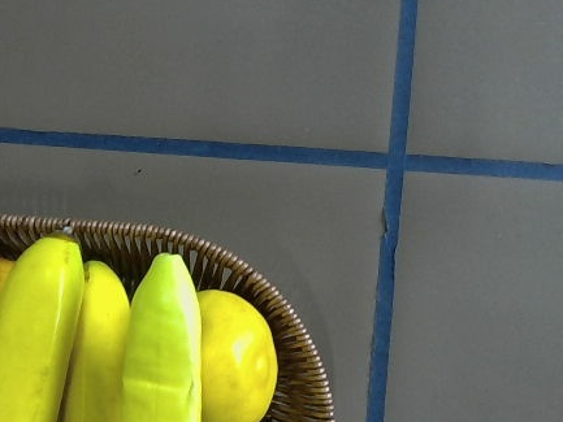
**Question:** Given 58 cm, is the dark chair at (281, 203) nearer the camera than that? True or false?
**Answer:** No dark chair visible.

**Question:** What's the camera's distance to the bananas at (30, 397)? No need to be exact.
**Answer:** 26 cm.

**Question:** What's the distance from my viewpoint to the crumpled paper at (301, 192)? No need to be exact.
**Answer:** Not in frame.

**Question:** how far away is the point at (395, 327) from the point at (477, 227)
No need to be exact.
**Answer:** 8 cm.

